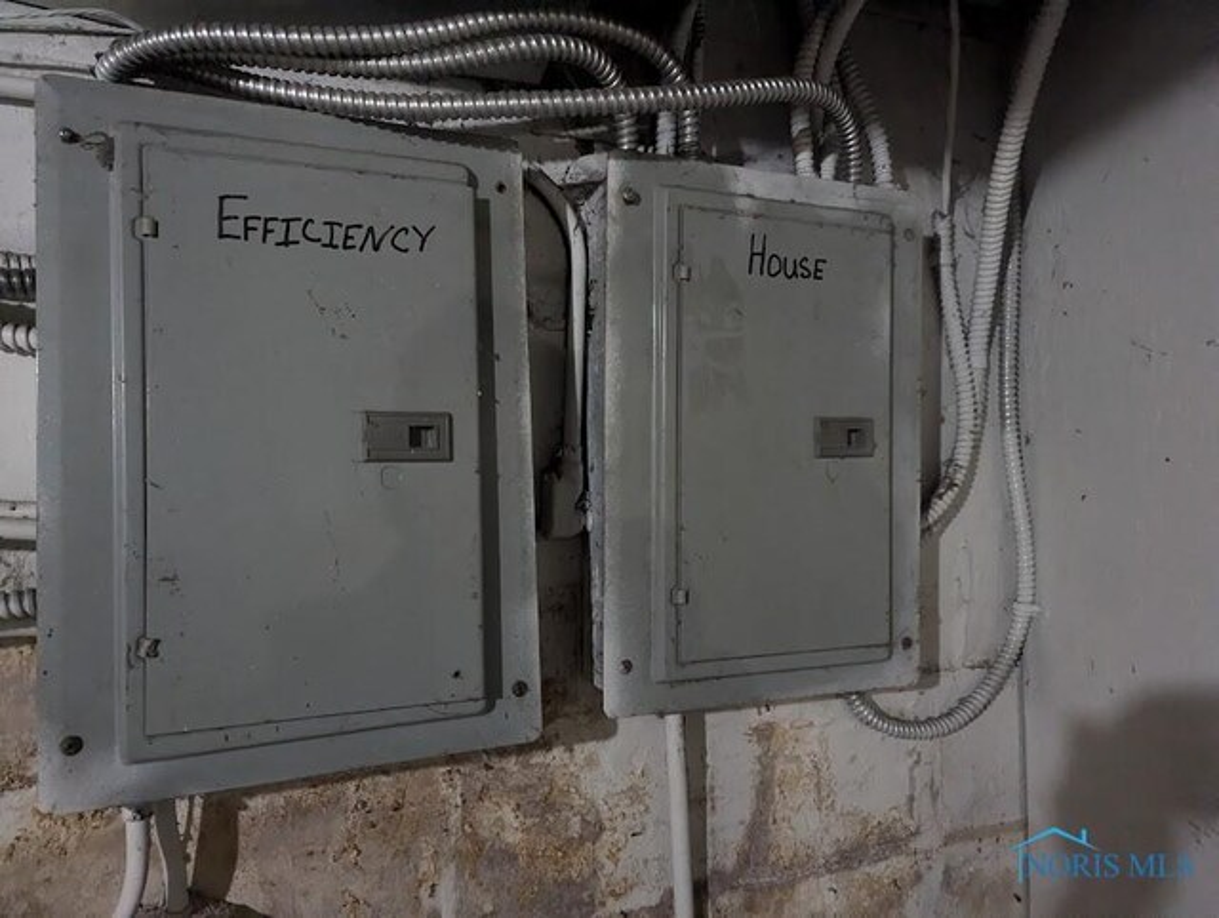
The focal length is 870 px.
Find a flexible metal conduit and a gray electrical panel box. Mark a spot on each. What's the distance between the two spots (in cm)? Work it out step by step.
Flexible metal conduit: at (547, 101), depth ~ 73.9 cm
Gray electrical panel box: at (273, 444), depth ~ 66.5 cm
Offset in the image plane ~ 35.8 cm
Depth offset = 73.9 - 66.5 = 7.4 cm
Distance = sqrt(offset in the image plane**2 + depth offset**2) = sqrt(35.8**2 + 7.4**2) = 36.6 cm
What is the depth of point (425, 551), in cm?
70.2
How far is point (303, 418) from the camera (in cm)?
67.2
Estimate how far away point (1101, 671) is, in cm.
95.3
